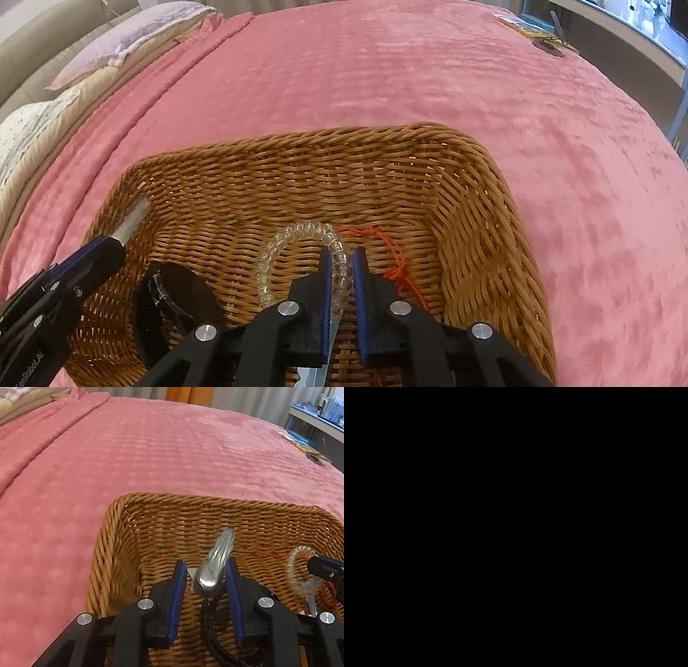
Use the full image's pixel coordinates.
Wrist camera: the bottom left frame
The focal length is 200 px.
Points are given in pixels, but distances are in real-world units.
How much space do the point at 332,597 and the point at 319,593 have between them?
0.056 ft

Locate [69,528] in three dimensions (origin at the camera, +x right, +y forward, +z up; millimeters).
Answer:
(-127, 228, -4)

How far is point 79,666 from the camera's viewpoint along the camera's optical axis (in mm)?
49

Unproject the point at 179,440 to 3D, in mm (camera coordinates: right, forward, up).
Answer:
(15, 508, 231)

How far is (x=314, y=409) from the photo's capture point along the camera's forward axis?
1.442 metres

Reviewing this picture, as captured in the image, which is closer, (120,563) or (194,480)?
(120,563)

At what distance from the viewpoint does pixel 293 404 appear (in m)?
1.522

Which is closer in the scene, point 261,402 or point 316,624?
point 316,624

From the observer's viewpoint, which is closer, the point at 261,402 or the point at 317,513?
the point at 317,513

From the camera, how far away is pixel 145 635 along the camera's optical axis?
69 millimetres

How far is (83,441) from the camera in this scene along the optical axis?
43.1 cm

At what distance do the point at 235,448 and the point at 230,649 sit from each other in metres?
0.530

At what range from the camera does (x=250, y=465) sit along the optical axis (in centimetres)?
44.8

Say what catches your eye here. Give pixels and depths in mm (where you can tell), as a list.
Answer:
- wicker basket (128, 528): 183 mm
- bracelet (297, 570)
- silver hair clip (217, 561): 120 mm

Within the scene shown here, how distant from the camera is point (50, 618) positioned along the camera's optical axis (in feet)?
0.479

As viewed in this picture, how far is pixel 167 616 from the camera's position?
0.078 meters

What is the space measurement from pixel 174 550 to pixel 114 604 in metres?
0.104

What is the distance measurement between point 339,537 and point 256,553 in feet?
0.402
